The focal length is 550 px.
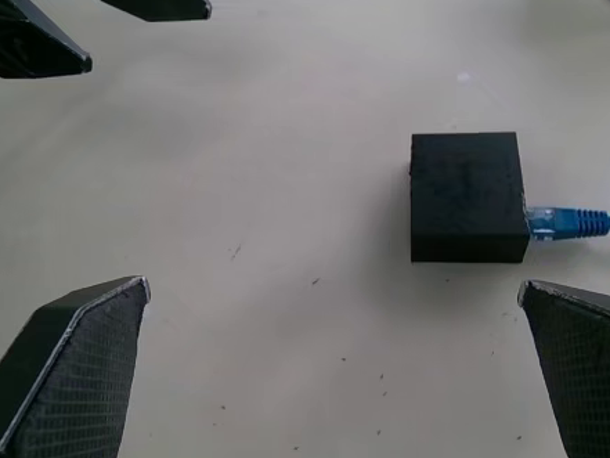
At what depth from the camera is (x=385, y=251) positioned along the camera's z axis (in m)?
0.228

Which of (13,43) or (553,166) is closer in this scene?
(13,43)

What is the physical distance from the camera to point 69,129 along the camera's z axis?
29.7 cm

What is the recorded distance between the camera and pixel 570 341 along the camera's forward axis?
0.084m

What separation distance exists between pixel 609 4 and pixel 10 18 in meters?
0.295

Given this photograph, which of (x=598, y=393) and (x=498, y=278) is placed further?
(x=498, y=278)

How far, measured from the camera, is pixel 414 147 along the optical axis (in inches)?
9.29

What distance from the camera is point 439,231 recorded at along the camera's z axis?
209 millimetres

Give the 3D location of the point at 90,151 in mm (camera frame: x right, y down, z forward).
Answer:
(-112, -40, 286)

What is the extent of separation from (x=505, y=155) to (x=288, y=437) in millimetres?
140

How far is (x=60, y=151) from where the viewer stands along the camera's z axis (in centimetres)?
28.8

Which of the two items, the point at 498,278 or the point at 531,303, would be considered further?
the point at 498,278

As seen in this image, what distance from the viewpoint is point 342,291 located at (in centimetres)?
22.0

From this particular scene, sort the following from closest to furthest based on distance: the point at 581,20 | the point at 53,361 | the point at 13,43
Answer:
the point at 53,361, the point at 13,43, the point at 581,20

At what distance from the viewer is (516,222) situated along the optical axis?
8.08 inches

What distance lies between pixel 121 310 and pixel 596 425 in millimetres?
74

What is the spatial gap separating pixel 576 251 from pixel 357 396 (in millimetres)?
103

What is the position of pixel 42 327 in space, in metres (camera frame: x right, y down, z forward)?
(-0.035, 0.013, 0.071)

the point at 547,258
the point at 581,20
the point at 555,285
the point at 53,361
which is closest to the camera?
the point at 53,361

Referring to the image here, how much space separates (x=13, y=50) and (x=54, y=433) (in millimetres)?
148

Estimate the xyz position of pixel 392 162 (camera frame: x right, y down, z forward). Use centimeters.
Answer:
(4.0, -3.0, 25.6)

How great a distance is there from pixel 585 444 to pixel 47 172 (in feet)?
0.897

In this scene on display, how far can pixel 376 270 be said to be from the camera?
0.223 metres
